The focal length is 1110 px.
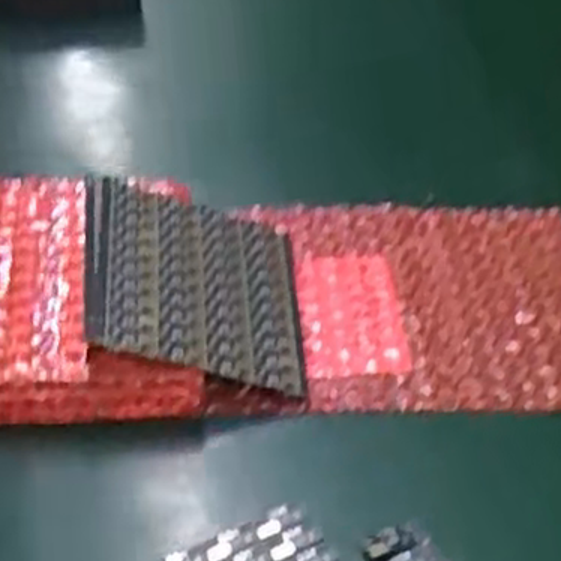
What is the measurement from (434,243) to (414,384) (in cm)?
8.5

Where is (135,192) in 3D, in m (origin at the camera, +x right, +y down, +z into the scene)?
(-0.062, -0.038, 0.476)

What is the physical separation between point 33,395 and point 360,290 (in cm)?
15.0

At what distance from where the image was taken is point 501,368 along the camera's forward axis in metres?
0.457

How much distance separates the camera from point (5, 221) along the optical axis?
475 millimetres

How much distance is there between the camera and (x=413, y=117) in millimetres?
1042

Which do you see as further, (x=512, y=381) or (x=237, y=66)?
(x=237, y=66)

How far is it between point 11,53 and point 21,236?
8.66 inches

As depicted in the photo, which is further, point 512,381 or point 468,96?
point 468,96

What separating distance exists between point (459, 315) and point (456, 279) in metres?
0.021

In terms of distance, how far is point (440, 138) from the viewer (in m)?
1.062

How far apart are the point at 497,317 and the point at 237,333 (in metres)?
0.117

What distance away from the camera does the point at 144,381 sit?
1.352 ft

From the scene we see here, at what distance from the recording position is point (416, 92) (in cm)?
101.1

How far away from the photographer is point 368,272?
1.609 feet

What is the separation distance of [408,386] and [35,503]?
152 mm

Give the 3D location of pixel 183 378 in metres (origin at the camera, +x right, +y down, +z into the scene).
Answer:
(-0.036, 0.037, 0.412)

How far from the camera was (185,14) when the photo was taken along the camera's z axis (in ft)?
2.920

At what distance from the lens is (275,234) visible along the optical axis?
505mm

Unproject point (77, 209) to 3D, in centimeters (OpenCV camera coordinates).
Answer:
(-8.6, -3.0, 47.2)
